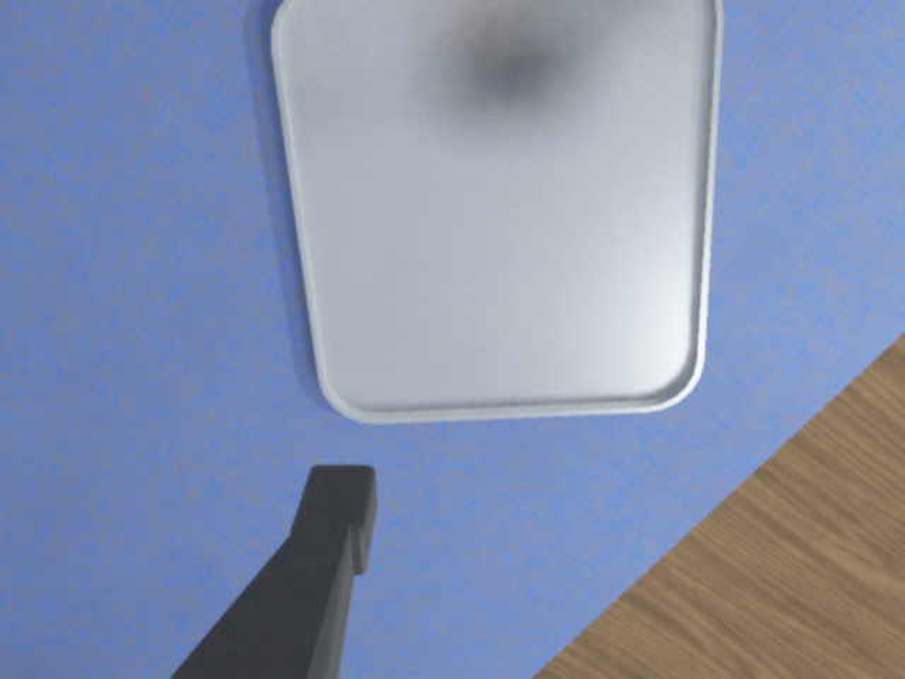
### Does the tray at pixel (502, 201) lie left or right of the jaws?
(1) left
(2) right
1

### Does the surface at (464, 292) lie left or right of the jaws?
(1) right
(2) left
2

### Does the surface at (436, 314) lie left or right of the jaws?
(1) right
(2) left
2

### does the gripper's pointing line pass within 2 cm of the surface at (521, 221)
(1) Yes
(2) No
2

